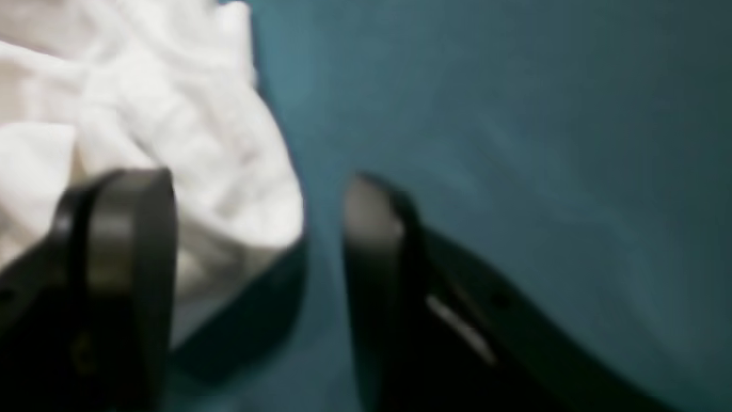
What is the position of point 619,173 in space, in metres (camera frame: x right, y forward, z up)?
(0.049, 0.129, 0.006)

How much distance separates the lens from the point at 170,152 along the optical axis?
14.9 centimetres

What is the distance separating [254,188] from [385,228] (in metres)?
0.062

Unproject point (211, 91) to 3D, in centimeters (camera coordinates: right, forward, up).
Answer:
(-4.2, 15.4, 3.1)

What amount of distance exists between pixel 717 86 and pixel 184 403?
0.466 ft

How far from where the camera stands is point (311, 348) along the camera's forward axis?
0.475 feet

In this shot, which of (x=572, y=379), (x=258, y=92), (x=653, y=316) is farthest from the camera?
(x=258, y=92)

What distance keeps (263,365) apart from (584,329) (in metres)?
0.075

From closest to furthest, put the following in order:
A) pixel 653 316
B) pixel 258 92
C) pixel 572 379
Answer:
pixel 572 379 < pixel 653 316 < pixel 258 92

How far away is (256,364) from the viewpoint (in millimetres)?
149

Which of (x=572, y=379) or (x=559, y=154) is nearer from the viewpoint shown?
(x=572, y=379)

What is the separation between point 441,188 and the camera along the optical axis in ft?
0.464

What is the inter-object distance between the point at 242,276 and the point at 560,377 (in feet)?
0.279

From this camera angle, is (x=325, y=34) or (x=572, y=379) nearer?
(x=572, y=379)

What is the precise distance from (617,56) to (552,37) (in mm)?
14

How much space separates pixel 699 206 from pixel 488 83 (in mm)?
48

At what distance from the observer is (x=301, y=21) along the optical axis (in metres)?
0.166

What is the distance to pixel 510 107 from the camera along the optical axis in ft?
0.458

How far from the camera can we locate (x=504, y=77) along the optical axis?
14.2cm

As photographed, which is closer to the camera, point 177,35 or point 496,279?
point 496,279

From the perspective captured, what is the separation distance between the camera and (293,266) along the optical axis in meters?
0.151

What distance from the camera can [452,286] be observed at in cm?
8.3

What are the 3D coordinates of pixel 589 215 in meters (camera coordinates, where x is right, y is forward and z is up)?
(0.044, 0.129, -0.002)
